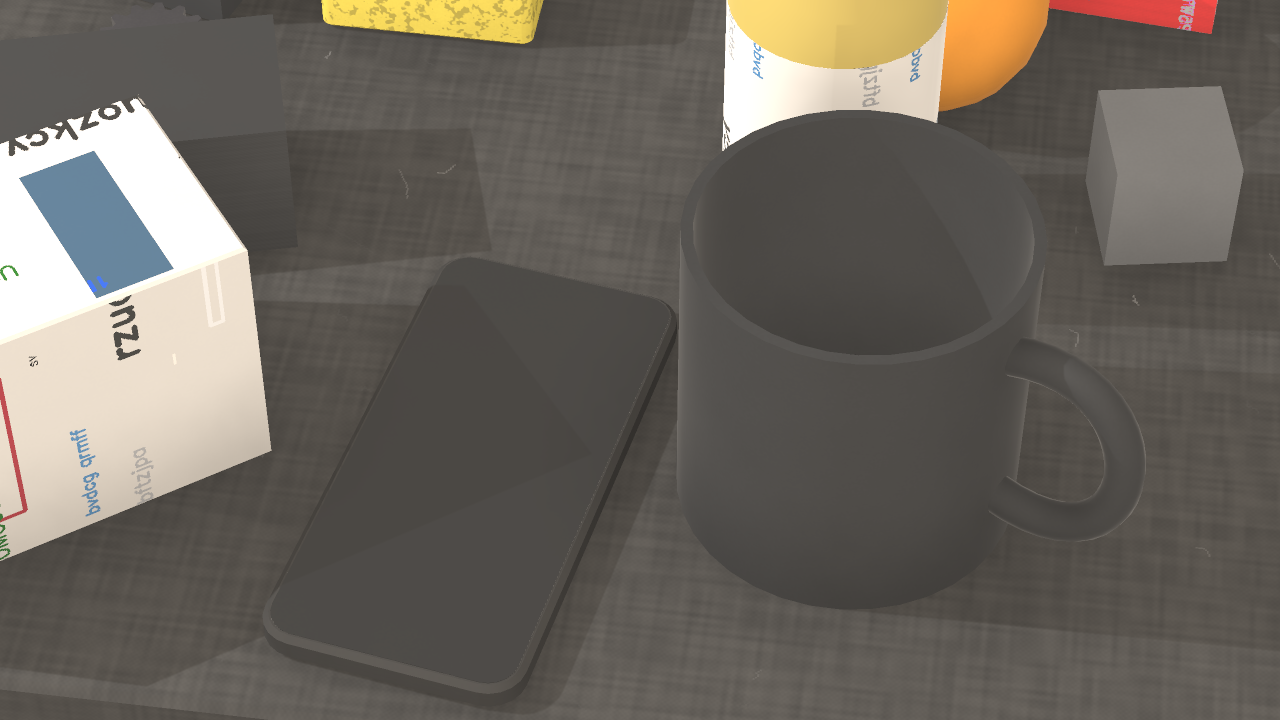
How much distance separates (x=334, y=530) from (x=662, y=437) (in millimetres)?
92

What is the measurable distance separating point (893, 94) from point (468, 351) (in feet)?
0.434

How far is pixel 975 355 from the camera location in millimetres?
750

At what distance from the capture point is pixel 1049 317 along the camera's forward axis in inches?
34.49

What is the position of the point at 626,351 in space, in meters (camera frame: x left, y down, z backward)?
(0.004, -0.002, -0.855)

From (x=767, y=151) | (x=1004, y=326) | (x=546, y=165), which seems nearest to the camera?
(x=1004, y=326)

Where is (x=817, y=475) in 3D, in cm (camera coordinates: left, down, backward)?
(-4.2, 2.8, -77.1)

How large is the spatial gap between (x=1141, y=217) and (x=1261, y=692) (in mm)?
151

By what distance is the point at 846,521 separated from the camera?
30.74 inches

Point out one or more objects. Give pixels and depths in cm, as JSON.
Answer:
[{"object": "mug", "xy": [871, 433], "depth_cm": 75.8}, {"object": "block", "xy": [1163, 175], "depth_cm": 86.6}]

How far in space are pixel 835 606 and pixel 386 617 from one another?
0.367ft

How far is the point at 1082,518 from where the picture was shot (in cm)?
78.3

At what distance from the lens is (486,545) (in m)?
0.808

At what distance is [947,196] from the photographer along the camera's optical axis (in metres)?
0.808

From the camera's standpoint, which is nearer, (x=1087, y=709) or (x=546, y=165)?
(x=1087, y=709)

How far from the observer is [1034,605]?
2.645 feet

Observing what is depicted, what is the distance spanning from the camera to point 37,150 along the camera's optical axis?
0.811 m

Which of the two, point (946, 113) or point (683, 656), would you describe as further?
point (946, 113)
